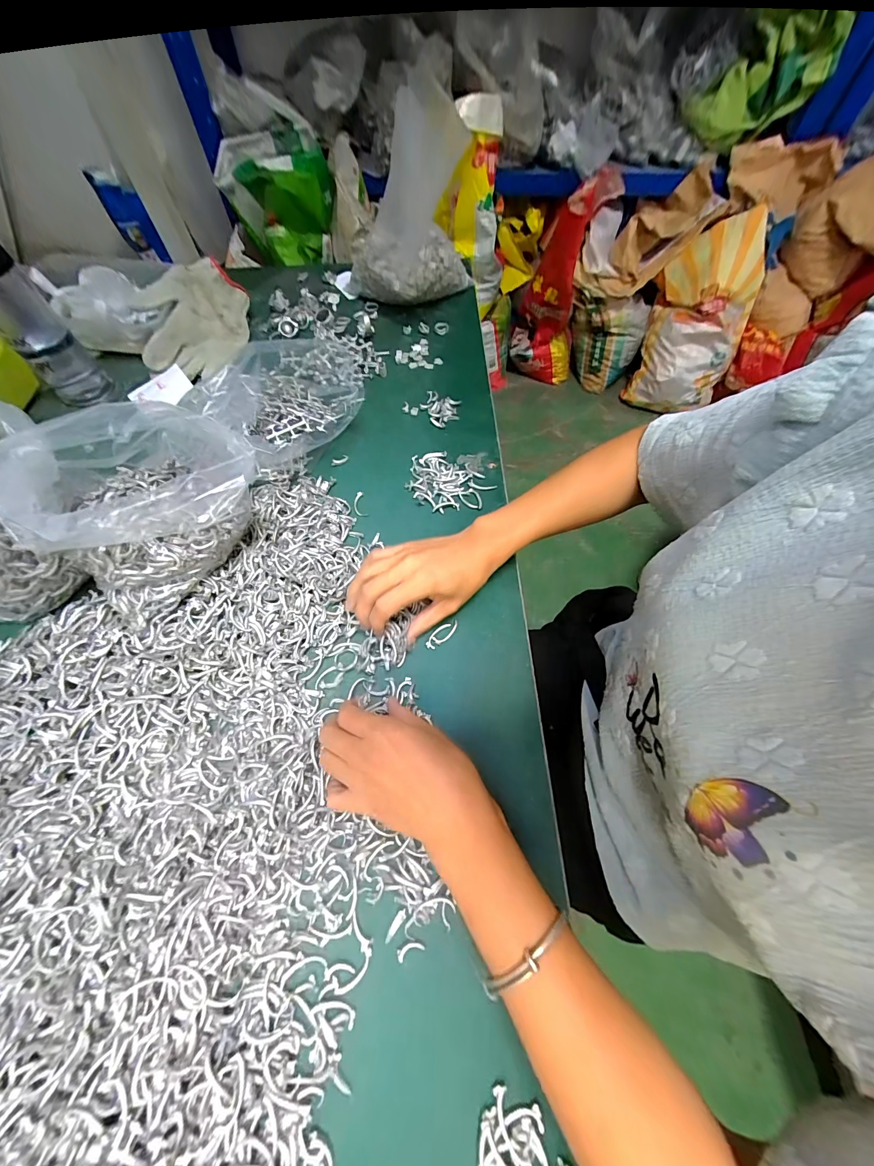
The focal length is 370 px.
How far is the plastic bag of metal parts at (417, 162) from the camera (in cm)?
49.3
